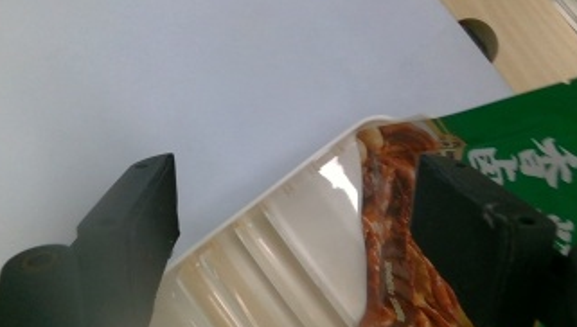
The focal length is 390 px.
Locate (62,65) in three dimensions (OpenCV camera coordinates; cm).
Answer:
(-19.1, -8.2, 31.3)

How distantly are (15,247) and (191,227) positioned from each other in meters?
0.145

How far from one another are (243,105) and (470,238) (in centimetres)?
26.2

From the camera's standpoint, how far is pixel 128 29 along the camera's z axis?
1.046 feet

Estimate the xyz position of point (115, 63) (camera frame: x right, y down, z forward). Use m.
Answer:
(-0.145, -0.084, 0.317)

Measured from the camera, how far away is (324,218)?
1.041 ft

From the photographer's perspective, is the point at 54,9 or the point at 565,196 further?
the point at 54,9

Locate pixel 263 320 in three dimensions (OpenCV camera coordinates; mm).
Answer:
(-20, 124, 309)

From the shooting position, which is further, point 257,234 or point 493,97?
point 493,97

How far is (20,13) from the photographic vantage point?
312 mm

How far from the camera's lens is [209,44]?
32.4 centimetres

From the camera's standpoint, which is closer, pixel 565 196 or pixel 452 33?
pixel 565 196

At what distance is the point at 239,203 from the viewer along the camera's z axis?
0.319m

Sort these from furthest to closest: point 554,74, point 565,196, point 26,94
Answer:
1. point 554,74
2. point 26,94
3. point 565,196

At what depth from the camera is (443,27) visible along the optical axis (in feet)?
1.114

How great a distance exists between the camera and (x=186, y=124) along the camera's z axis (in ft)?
1.045

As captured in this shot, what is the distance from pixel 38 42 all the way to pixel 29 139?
0.272 feet

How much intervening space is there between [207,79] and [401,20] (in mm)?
172

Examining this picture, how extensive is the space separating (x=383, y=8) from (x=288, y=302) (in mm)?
257

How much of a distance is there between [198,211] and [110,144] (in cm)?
9.2

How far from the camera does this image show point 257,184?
0.321 m

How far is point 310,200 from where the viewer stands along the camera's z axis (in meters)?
0.317

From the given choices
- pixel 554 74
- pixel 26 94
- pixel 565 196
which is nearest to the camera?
pixel 565 196
